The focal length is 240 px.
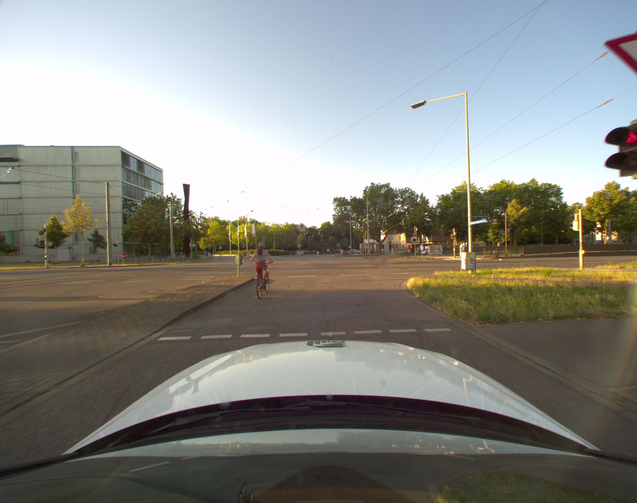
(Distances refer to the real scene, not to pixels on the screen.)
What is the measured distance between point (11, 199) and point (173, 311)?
276 feet

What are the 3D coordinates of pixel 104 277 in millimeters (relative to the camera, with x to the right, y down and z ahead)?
(-13105, 1614, 14314)

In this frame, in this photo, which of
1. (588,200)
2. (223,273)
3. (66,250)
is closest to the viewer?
(223,273)

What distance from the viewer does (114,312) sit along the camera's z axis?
559 cm

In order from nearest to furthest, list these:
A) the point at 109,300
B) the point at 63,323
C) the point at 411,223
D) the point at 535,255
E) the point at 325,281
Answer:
the point at 63,323 → the point at 109,300 → the point at 325,281 → the point at 535,255 → the point at 411,223

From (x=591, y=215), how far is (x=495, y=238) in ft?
164

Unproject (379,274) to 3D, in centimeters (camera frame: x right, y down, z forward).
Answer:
(323, 139, 1363)

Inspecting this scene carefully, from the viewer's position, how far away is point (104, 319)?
5.03 meters

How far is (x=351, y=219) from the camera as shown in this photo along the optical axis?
53779 mm

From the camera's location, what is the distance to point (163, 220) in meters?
50.7

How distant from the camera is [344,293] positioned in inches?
321

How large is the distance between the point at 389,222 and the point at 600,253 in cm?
3289

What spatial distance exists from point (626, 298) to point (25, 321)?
47.1ft

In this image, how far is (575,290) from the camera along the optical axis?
21.5ft

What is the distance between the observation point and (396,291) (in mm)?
8528

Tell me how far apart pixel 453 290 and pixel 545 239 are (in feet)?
289

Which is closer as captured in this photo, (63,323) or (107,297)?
(63,323)

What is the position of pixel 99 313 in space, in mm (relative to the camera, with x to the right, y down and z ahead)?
(-5060, 1423, 5409)

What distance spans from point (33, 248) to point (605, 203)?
100537 mm

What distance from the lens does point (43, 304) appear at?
744 centimetres

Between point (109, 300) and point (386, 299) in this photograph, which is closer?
point (386, 299)

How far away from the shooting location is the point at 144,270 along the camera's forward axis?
18.8 meters

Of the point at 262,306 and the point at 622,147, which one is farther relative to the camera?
the point at 262,306
